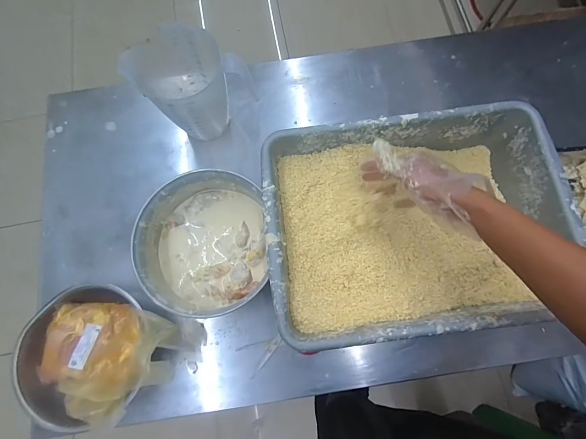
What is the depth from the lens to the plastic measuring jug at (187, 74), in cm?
60.5
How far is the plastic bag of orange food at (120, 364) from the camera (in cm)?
51.8
